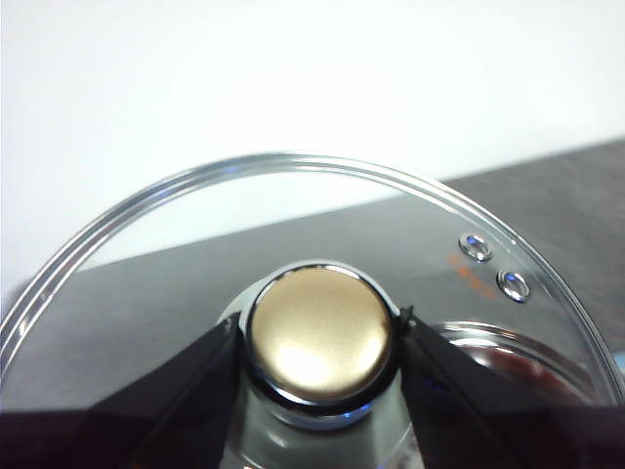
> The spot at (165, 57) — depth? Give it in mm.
611 mm
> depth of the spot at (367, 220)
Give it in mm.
843 mm
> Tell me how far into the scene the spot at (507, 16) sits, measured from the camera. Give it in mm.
730 mm
